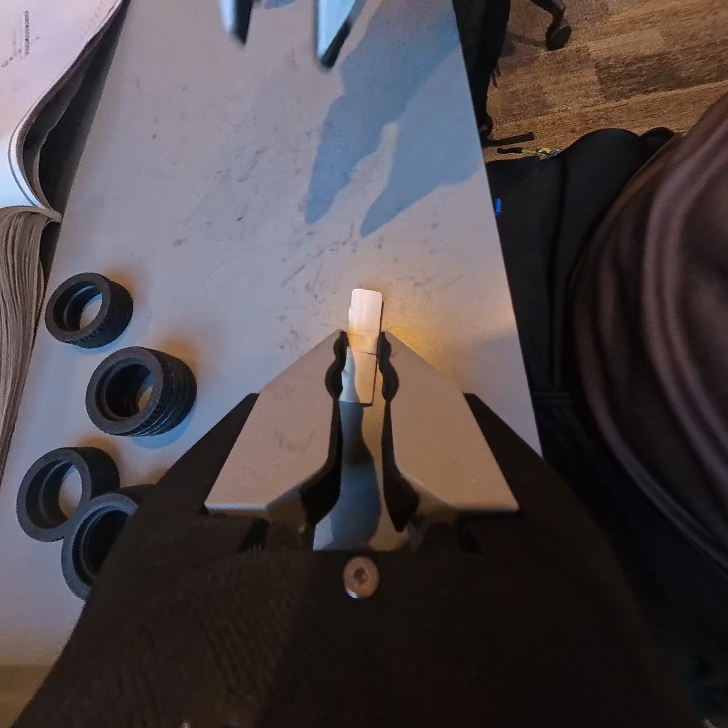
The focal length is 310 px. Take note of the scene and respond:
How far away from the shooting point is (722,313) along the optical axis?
0.14 meters

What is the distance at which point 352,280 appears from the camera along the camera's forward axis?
0.17 metres

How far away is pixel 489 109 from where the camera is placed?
0.99 meters

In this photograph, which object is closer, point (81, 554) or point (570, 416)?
point (81, 554)

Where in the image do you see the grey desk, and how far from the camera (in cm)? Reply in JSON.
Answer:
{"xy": [204, 165], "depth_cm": 20.0}

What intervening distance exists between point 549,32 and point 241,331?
1.46 meters

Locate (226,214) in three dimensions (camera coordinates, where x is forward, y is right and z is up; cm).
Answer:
(18.8, -8.5, 9.2)

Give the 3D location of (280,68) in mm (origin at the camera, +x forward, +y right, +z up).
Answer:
(210, -57, 203)

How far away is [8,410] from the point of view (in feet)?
0.57

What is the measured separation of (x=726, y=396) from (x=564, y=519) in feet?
0.48

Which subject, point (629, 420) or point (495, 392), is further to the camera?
point (629, 420)

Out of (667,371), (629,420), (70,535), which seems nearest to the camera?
(70,535)

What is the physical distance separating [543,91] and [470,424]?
1359 mm

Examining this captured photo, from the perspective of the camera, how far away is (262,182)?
190mm

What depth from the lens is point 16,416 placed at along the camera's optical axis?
0.18 m

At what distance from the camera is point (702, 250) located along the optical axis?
0.15 metres

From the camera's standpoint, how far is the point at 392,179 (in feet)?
0.58

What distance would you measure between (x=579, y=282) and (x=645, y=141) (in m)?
0.15
